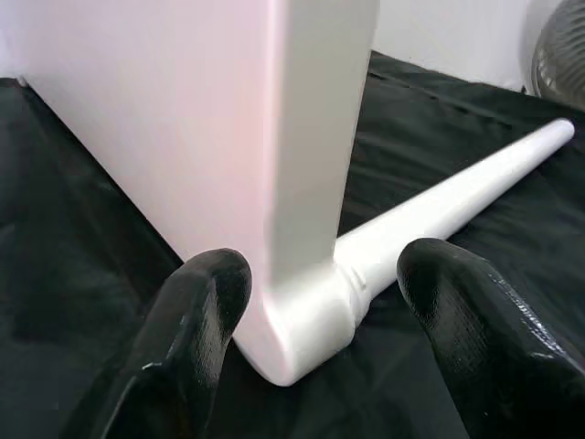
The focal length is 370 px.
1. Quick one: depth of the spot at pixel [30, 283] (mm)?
197 millimetres.
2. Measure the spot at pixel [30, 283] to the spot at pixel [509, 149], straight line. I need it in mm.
345 millimetres.
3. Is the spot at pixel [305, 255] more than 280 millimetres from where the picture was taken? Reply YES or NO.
NO.
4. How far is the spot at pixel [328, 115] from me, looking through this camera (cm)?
10.8 centimetres.
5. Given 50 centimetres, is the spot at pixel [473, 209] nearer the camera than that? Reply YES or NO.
YES.
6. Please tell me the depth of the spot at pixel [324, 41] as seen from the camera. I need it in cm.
9.4 centimetres.
